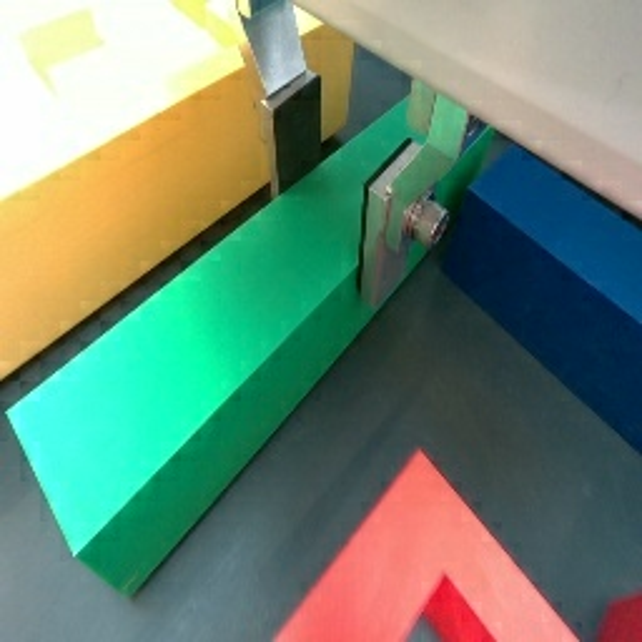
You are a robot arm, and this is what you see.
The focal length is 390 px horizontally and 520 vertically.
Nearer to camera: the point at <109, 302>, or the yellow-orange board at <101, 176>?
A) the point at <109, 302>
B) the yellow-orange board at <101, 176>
B
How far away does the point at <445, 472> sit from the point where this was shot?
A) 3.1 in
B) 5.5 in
B
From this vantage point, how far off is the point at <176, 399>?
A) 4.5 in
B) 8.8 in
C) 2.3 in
A
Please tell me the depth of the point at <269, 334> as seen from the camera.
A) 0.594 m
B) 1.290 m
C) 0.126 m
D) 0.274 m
C
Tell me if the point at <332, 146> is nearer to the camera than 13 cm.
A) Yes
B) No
B
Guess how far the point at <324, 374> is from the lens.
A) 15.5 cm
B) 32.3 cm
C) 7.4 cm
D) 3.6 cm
A
